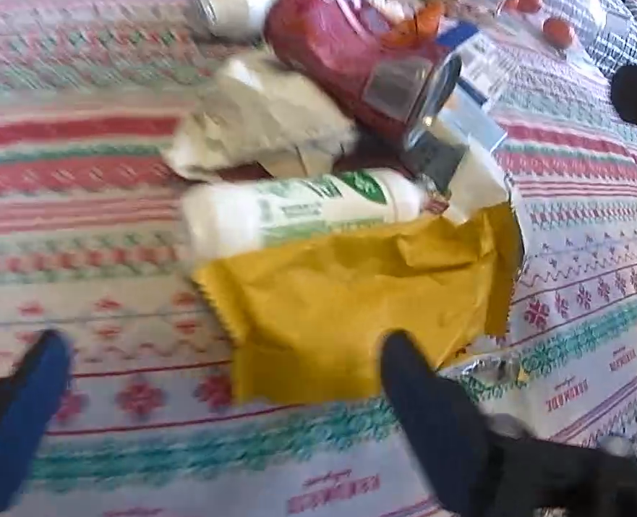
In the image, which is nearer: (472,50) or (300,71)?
(300,71)

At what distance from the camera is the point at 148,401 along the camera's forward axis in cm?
14.2

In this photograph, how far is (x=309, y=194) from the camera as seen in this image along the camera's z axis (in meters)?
0.162

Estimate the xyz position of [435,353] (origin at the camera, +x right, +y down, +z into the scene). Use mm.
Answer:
(46, 36, 165)

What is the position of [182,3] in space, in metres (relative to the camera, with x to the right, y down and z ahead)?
(-0.079, -0.160, 0.237)

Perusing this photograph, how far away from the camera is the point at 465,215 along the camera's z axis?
0.188 meters

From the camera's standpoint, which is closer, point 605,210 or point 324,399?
point 324,399

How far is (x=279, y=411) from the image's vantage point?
0.158m

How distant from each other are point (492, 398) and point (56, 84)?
261mm

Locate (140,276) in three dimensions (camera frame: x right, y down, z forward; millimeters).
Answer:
(-67, 8, 160)

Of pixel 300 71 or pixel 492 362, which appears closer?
pixel 300 71

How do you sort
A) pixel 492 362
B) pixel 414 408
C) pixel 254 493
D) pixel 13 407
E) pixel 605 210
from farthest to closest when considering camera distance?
pixel 605 210
pixel 492 362
pixel 254 493
pixel 414 408
pixel 13 407

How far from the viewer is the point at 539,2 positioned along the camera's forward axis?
41.9 centimetres

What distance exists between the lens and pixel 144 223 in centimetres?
16.9

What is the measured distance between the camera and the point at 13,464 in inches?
2.48

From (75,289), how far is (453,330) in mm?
145

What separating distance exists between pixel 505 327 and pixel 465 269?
1.71 inches

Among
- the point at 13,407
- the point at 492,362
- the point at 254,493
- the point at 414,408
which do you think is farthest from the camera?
the point at 492,362

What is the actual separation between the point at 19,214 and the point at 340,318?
0.435 feet

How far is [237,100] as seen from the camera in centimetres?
16.4

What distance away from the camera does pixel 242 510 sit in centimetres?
13.7

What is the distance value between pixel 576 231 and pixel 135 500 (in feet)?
0.962

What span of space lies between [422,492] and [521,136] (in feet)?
0.800
